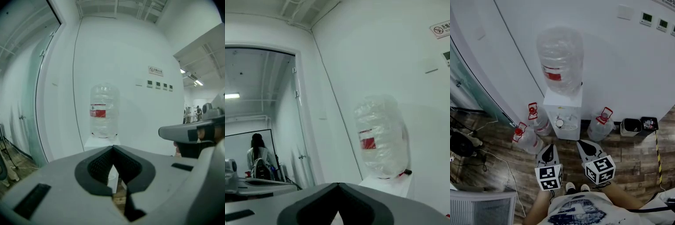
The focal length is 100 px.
**What's the length of the vector from point 416,157 to the bottle located at 382,137? Report lengths in cm.**
32.5

**Depth comparison between the bottle located at 382,137 and point 340,51: which is farther?**
point 340,51

**Next, the distance between point 340,51 and point 411,135. Report lengths in cm.**
100.4

**How far apart are point 382,53 and point 388,165 in real space, point to point? Report lengths in cm.**
76.9

**If you measured from the camera, how much farther would point 319,75 be than point 416,157? Report lengths in cm.**
75.1

**Between point 382,53 and point 388,165, which is at greater depth?**
point 382,53

